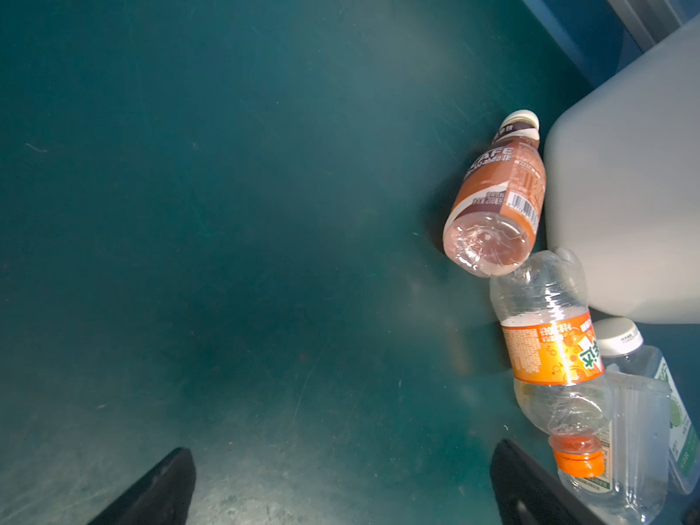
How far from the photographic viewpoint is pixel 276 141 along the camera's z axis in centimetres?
18.9

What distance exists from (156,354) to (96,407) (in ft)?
0.10

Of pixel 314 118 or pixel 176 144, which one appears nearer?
pixel 176 144

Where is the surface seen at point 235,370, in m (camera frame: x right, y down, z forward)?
(-0.062, 0.055, 0.153)

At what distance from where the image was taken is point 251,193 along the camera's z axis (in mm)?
176

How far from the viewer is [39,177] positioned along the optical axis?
0.436 feet

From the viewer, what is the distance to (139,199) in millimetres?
149

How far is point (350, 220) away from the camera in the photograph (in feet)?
0.67

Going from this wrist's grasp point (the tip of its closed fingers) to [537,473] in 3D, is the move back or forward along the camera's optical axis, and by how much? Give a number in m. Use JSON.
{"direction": "back", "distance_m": 0.017}

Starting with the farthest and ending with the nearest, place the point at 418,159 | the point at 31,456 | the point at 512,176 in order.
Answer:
the point at 418,159, the point at 512,176, the point at 31,456

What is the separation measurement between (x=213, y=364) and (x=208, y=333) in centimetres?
1.5

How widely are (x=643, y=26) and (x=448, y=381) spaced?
0.38 meters

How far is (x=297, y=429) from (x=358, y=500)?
58mm

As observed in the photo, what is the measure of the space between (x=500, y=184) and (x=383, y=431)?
167 millimetres

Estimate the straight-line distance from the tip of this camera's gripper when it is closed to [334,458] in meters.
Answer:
0.09

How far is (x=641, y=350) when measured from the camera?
275 millimetres

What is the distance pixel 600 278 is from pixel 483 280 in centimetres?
10.0

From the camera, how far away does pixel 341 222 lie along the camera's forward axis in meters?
0.20

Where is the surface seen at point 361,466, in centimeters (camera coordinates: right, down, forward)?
(0.7, 11.8, 17.5)

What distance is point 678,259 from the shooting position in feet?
0.70

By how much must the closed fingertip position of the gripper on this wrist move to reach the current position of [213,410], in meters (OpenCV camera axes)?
(-0.067, 0.016, 0.054)

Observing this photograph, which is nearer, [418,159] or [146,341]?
[146,341]

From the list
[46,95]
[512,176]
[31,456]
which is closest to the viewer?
[31,456]

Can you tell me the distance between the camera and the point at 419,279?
221 millimetres

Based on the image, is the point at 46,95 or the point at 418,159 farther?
the point at 418,159

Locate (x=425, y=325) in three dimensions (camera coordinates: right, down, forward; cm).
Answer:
(5.4, 4.4, 21.5)

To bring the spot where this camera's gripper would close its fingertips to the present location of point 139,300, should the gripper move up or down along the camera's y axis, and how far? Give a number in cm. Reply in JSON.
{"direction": "up", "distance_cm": 3.8}
